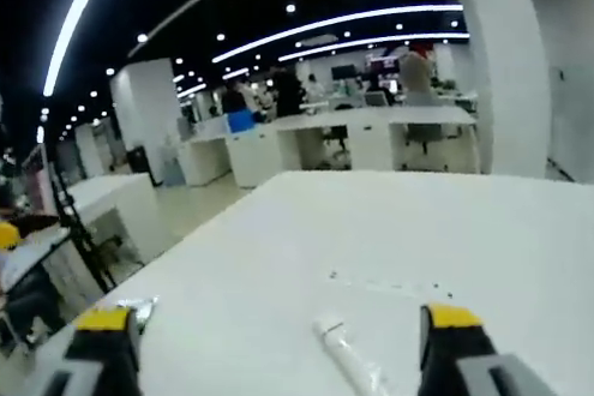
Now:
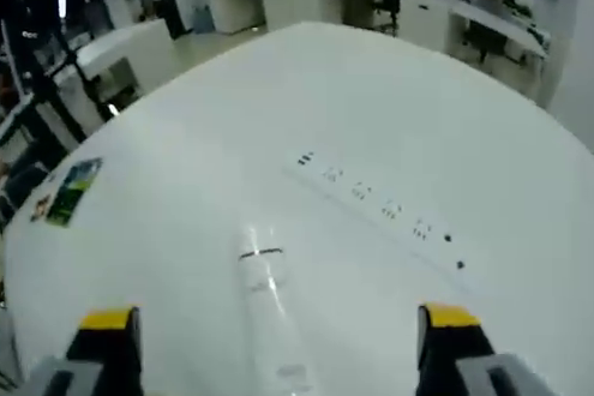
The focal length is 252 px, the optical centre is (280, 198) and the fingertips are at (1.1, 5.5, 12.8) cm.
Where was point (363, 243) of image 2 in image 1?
[389, 305]
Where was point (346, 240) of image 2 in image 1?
[378, 307]
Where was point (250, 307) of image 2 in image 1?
[339, 359]
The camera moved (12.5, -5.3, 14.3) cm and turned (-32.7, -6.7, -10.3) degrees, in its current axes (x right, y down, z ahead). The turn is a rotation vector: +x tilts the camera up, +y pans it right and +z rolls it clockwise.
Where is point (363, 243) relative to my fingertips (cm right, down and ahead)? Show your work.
Same point in image 1: (389, 305)
Lens distortion: too large to triangulate
Depth ≈ 24.1 cm
Right of the camera ≈ 8.3 cm
Down from the camera ≈ 4.5 cm
From the fingertips = (right, down, depth) - fingertips = (8.3, 4.5, 24.1) - (1.1, 5.5, 12.8) = (7.2, -1.0, 11.3) cm
Between the fingers? no
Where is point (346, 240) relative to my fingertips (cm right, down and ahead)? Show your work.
Same point in image 1: (378, 307)
Lens distortion: too large to triangulate
Depth ≈ 24.5 cm
Right of the camera ≈ 6.6 cm
Down from the camera ≈ 4.2 cm
From the fingertips = (right, down, depth) - fingertips = (6.6, 4.2, 24.5) - (1.1, 5.5, 12.8) = (5.5, -1.3, 11.7) cm
Between the fingers? no
